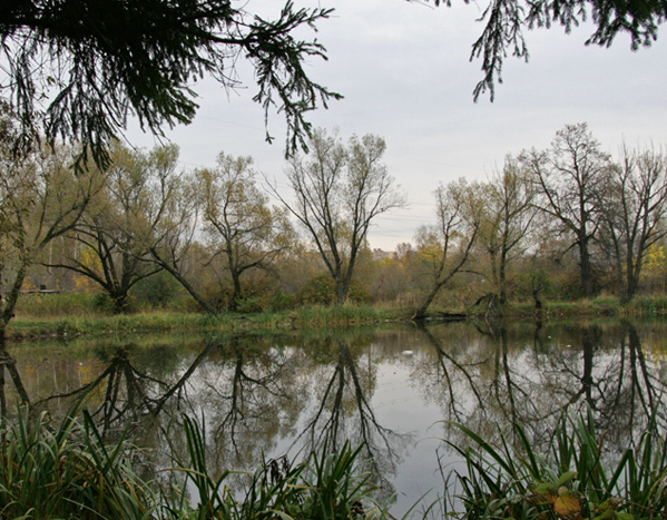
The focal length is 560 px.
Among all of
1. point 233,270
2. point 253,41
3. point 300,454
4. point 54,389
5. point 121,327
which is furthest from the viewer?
point 233,270

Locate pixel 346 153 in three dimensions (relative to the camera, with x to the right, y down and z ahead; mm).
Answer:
(569, -4935, 26142)

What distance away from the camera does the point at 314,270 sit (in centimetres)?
2888

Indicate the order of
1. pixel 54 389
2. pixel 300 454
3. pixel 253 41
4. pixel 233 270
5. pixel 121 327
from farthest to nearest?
pixel 233 270 > pixel 121 327 > pixel 54 389 > pixel 300 454 > pixel 253 41

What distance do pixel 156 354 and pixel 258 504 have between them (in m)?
12.6

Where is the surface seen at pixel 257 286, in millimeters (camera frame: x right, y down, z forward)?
(-3784, 1340, 27336)

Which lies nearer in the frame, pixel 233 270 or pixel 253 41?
pixel 253 41

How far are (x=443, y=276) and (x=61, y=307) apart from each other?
1780cm

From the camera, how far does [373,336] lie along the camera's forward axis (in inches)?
787

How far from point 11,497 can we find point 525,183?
84.8 feet

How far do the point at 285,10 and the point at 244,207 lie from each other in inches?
905

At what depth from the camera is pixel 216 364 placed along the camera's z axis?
13524 millimetres

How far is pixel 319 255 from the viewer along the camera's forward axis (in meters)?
29.0

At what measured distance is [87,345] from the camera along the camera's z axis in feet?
57.2

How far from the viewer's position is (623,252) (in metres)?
30.2

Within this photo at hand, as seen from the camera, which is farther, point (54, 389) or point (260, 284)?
point (260, 284)

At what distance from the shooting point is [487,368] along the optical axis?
40.0 feet

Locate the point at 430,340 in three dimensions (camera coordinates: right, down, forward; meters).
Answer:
(3.14, 2.65, 18.50)

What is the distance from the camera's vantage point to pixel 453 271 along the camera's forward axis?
2527 cm

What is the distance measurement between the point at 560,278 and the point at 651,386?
22480 millimetres

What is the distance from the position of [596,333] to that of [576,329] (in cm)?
228

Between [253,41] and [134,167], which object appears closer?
[253,41]

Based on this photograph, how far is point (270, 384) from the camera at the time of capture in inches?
434
